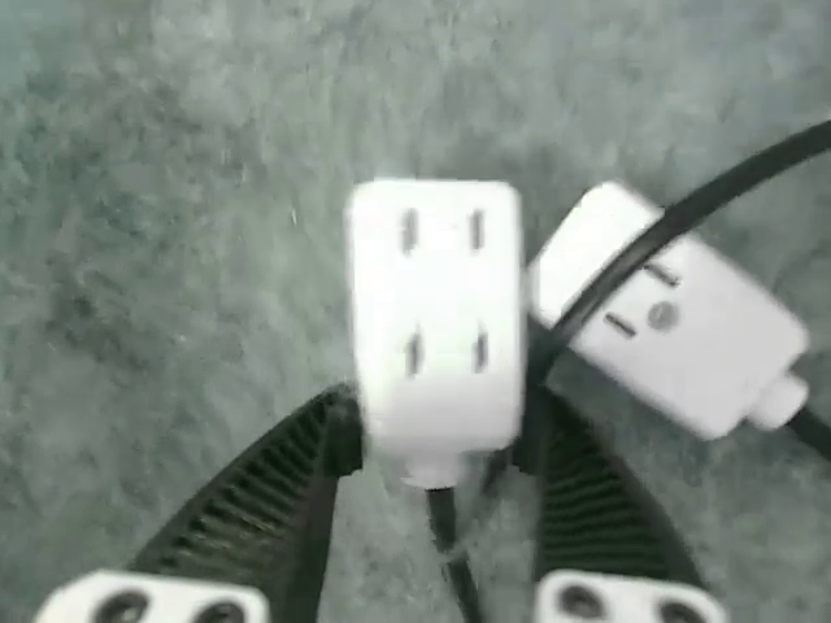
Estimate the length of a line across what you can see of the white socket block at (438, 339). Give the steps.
True size ≈ 5.3 cm
Edges: (430, 179), (445, 455)
Size in the image = √((445 − 430)² + (455 − 179)²) = 276 px
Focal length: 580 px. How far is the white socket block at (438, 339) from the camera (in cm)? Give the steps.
Depth = focal length × true size / size in the image = 580 × 5.3 / 276 = 11.1 cm
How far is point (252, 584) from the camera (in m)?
0.078
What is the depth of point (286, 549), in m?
0.084
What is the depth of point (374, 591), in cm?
14.1
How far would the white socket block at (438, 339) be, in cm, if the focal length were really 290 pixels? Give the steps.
Depth = focal length × true size / size in the image = 290 × 5.3 / 276 = 5.6 cm
